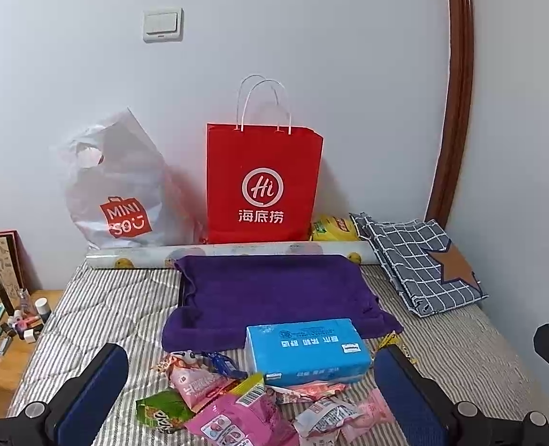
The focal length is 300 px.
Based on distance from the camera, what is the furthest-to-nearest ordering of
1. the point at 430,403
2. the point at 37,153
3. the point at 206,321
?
the point at 37,153, the point at 206,321, the point at 430,403

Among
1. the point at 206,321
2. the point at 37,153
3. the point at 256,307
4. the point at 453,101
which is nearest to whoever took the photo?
the point at 206,321

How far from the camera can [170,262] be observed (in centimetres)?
55.3

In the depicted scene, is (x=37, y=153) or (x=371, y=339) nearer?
(x=371, y=339)

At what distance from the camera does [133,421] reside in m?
0.262

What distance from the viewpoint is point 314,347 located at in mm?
347

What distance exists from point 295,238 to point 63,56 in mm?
718

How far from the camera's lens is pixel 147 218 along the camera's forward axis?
1.774 feet

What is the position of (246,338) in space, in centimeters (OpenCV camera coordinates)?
(-3.8, 15.6, 37.8)

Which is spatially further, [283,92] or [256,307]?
[283,92]

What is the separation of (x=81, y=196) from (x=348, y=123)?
635 millimetres

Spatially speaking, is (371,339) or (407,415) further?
(371,339)

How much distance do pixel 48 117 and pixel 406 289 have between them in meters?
0.896

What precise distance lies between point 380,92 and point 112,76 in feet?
2.140

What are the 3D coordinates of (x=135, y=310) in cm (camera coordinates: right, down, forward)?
(-23.7, 14.6, 44.9)

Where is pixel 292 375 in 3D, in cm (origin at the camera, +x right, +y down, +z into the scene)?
(2.3, 17.7, 31.5)

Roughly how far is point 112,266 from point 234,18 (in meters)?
0.606

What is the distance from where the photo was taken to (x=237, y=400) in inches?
10.33

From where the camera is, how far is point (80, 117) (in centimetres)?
55.9

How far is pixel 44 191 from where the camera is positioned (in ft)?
1.962

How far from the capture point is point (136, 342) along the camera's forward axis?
0.383 metres

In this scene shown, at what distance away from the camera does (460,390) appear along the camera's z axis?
13.43 inches

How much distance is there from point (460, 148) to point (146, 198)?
2.761 ft
